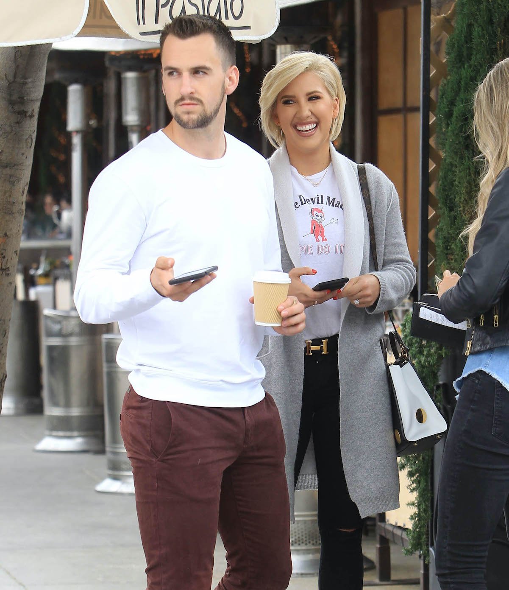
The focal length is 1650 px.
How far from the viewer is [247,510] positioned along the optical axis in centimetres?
444

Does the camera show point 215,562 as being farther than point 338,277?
Yes

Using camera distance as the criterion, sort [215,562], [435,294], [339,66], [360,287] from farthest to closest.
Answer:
[339,66]
[215,562]
[435,294]
[360,287]

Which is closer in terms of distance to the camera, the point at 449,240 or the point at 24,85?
the point at 24,85

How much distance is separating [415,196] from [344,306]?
731cm

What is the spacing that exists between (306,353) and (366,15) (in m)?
8.09

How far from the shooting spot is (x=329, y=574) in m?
5.48

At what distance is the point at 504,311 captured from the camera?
15.1 ft

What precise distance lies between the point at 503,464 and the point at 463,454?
119mm

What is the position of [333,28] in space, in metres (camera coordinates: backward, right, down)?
(-11.39, 0.54, -1.84)

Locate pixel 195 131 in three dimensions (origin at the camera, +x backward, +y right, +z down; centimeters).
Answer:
(-428, -15, -42)

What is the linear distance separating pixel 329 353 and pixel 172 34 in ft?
4.87

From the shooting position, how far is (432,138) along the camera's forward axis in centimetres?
681

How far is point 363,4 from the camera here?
1301 centimetres

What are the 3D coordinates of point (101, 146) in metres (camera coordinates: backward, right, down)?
(-23.90, -2.21, -2.15)

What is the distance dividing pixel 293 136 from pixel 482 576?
1582mm

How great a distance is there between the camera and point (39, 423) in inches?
604

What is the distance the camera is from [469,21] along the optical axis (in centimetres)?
630

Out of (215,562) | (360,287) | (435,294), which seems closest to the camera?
(360,287)

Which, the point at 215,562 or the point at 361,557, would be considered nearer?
the point at 361,557

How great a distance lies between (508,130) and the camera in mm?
4636

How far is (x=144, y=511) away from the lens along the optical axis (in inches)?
162

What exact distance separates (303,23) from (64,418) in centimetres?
397
